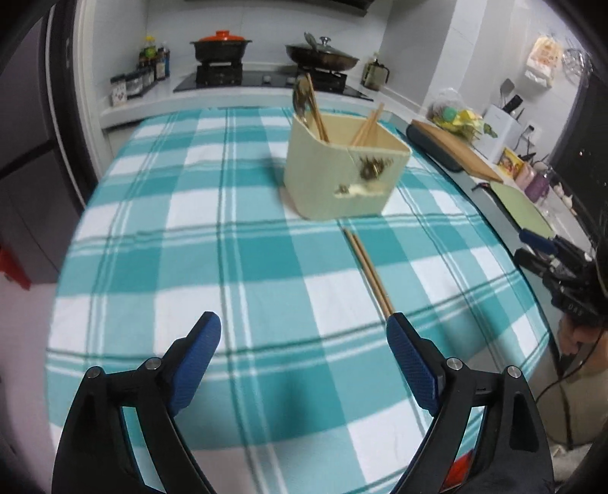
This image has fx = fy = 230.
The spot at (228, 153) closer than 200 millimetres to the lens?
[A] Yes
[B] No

B

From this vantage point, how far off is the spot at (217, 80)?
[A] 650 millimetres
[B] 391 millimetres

A

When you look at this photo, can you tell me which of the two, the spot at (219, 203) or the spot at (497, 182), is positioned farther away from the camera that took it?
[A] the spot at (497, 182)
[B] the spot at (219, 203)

A

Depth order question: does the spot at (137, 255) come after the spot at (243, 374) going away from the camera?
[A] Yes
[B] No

A

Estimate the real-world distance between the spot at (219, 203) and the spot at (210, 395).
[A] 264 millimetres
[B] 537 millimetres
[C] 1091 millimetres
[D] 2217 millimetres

A

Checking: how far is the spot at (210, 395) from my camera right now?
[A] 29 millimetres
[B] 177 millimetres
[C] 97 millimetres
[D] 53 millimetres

B

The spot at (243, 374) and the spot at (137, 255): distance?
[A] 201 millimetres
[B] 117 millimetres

A

